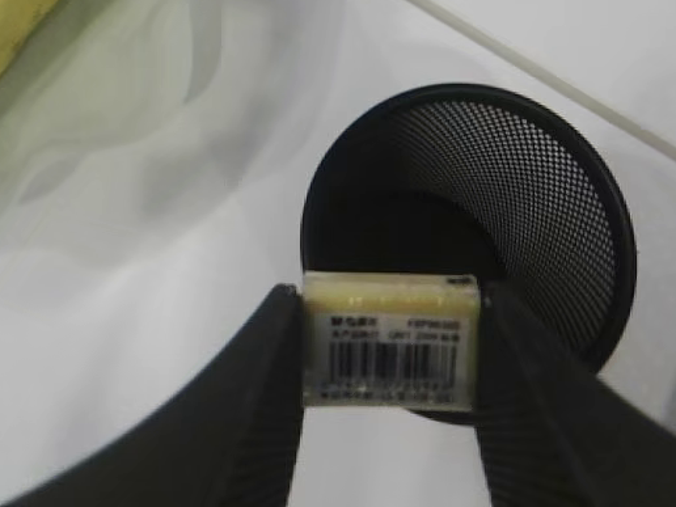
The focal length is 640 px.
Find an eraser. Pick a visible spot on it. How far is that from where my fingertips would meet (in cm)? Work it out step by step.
Where the fingertips would meet: pixel (385, 301), depth ≈ 12.1 cm
Eraser: pixel (389, 339), depth ≈ 11.3 cm
Ahead = object depth − fingertip depth = 11.3 − 12.1 = -0.8 cm
Right of the fingertips ≈ 0.1 cm
Down from the fingertips ≈ 0.5 cm
Total distance = √(ahead² + right² + down²) = √((-0.8)² + 0.1² + 0.5²) = 0.9 cm
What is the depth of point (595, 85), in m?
0.295
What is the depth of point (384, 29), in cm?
29.0
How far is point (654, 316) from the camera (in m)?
0.262
